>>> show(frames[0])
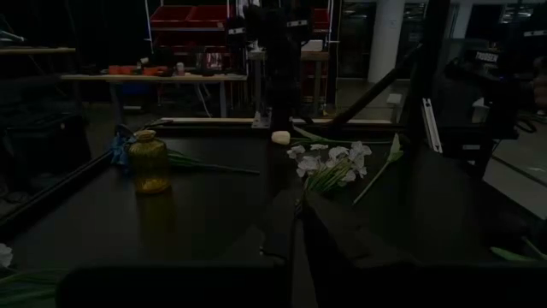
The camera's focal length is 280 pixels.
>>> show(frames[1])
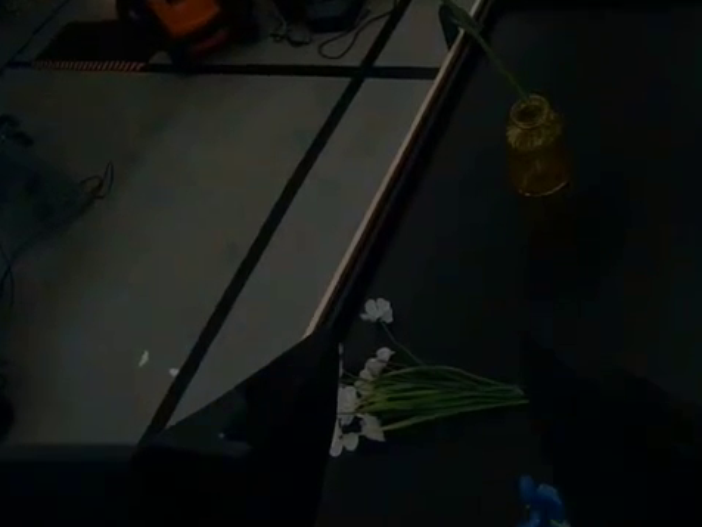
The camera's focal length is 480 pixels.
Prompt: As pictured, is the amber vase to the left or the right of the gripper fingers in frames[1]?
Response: Right.

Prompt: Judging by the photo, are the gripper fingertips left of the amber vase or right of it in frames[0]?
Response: Right.

